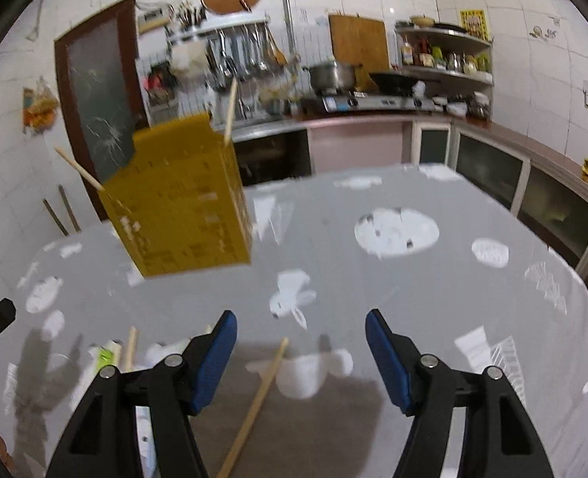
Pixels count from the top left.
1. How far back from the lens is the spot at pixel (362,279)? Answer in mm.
226
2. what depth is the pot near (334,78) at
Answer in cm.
100.6
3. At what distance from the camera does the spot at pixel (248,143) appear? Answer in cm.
98.2
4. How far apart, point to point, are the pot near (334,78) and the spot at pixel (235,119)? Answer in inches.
24.5
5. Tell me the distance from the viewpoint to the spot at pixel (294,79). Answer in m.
1.258
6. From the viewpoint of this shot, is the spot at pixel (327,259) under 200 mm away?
nope
